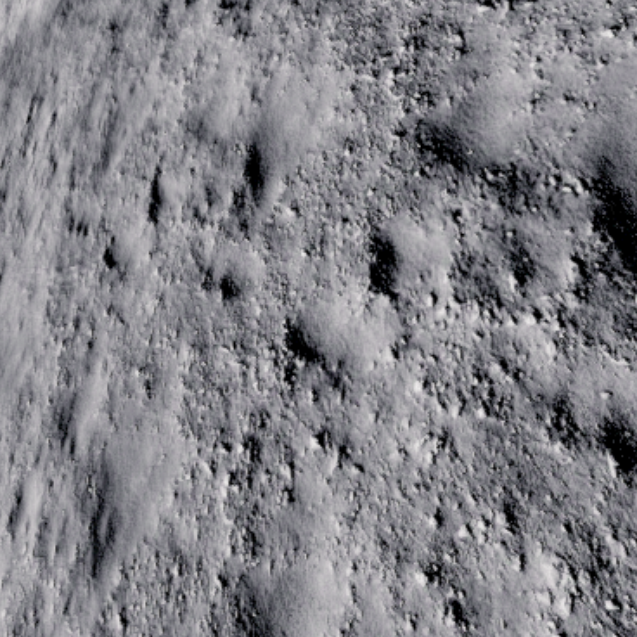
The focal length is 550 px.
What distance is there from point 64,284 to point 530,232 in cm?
715

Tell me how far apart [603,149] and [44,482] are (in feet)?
23.5

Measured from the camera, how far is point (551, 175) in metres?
3.83

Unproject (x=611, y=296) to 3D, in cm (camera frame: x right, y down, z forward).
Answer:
(188, -14, 336)

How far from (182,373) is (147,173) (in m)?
3.37

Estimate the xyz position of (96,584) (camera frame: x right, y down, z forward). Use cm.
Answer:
(-213, 255, 611)

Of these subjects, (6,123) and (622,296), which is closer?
(622,296)

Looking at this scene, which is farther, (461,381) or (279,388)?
(279,388)

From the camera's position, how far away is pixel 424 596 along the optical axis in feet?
12.3

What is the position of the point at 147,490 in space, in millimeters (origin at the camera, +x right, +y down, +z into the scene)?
(-1644, 1652, 5972)

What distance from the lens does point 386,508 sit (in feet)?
13.4

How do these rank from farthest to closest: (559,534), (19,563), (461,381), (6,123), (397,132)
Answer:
1. (6,123)
2. (19,563)
3. (397,132)
4. (461,381)
5. (559,534)

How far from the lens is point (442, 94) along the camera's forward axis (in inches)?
186

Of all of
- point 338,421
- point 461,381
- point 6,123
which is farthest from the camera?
point 6,123

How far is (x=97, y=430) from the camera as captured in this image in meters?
6.91

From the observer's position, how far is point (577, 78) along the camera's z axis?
3861mm

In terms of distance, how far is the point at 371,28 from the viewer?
5.61m

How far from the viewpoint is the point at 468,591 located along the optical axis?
358 cm

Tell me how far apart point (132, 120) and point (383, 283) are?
20.4ft

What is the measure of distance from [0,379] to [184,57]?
5.64 meters

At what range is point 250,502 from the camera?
16.4ft

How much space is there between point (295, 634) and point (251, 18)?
7.13 metres

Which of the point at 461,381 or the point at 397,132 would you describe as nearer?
the point at 461,381
